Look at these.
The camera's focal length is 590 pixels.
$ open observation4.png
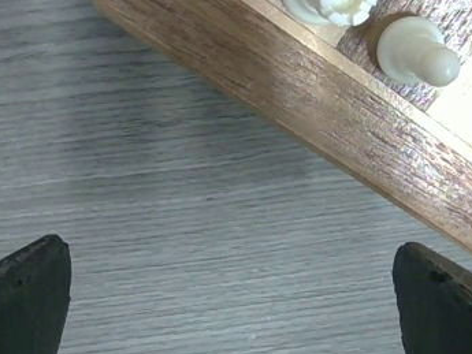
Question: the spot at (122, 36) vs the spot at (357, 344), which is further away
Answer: It's the spot at (357, 344).

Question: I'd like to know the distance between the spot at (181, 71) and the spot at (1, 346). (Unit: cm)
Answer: Roughly 8.8 centimeters.

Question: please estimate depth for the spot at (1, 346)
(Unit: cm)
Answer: It's about 10.7 centimeters away.

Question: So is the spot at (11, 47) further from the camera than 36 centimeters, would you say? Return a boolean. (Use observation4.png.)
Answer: false

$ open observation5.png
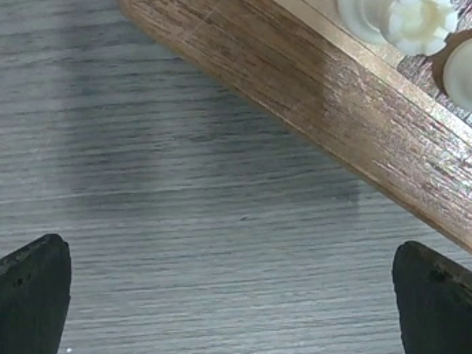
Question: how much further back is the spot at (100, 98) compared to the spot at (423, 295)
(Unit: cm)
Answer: 2.6 centimeters farther.

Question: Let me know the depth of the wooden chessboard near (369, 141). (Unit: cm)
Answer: 13.0 centimeters.

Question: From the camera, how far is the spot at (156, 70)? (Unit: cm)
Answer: Close to 14.7 centimeters.

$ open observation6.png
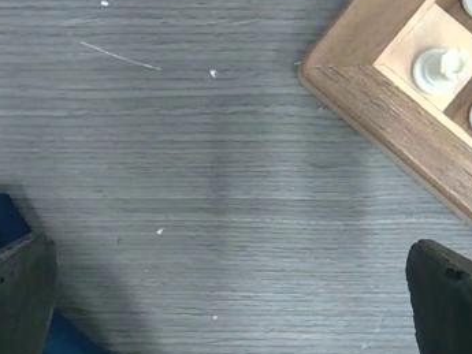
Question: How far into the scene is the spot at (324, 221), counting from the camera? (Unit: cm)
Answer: The depth is 26.0 centimeters.

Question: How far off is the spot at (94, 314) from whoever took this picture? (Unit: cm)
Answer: Approximately 26.6 centimeters.

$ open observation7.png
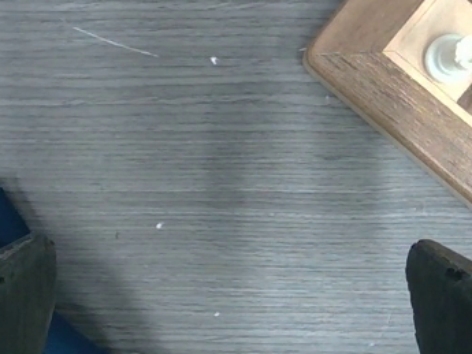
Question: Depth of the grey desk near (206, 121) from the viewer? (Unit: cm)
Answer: Approximately 24.7 centimeters.

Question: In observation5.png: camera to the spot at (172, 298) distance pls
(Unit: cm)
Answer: Looks like 17.8 centimeters.

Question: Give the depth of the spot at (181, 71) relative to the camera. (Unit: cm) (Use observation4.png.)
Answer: Its depth is about 16.5 centimeters.

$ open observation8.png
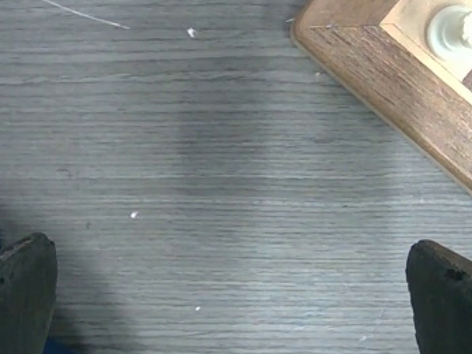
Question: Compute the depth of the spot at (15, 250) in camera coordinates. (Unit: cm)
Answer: It's roughly 12.9 centimeters from the lens.

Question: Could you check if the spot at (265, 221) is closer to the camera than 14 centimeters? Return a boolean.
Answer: false

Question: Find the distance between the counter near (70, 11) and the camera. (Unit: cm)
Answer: 21.8 centimeters.

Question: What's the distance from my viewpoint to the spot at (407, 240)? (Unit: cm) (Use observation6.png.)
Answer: Roughly 26.0 centimeters from the viewpoint.

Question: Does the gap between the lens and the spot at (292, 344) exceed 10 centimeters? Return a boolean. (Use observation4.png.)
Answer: true

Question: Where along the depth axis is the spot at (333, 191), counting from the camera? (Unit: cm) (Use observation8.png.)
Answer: Roughly 22.8 centimeters from the viewpoint.

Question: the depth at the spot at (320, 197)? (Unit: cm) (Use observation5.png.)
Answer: Estimated at 16.5 centimeters.

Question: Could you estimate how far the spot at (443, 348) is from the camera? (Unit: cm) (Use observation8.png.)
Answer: The camera is 12.1 centimeters from the spot at (443, 348).

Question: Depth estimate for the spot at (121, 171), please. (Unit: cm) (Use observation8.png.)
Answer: Estimated at 22.9 centimeters.

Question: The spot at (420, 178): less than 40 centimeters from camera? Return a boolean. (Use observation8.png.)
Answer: true

